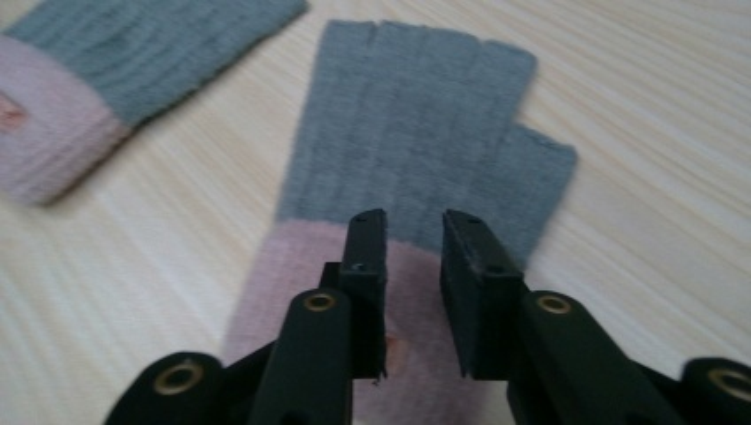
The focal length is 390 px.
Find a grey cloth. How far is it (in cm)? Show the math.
Pixel: (413, 147)
Edges: (304, 113), (573, 167)
Size in pixels = √((573 − 304)² + (167 − 113)²) = 274 px
Real size ≈ 11.1 cm
Depth = focal length × real size ÷ size in pixels = 390 × 11.1 ÷ 274 = 15.8 cm
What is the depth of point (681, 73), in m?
0.163
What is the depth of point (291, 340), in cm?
6.1
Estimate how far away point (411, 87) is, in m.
0.164
